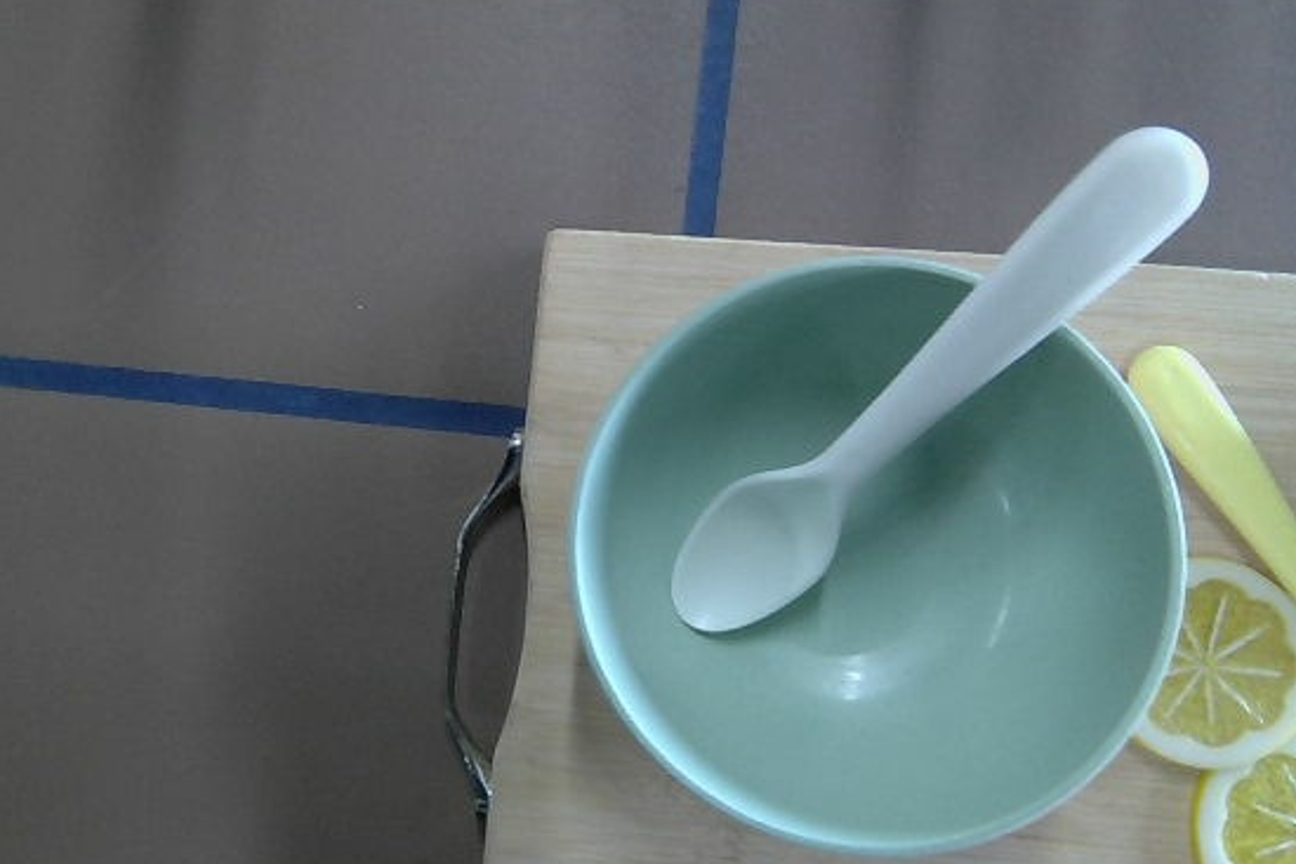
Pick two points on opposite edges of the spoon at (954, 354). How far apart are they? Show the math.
Physical size ~ 16.0 cm
Opposite edges: (683, 619), (1181, 134)
Size in the image = sqrt((1181 - 683)**2 + (619 - 134)**2) = 695 px
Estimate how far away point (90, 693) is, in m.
0.346
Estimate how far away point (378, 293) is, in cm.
35.0
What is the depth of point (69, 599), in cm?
35.0
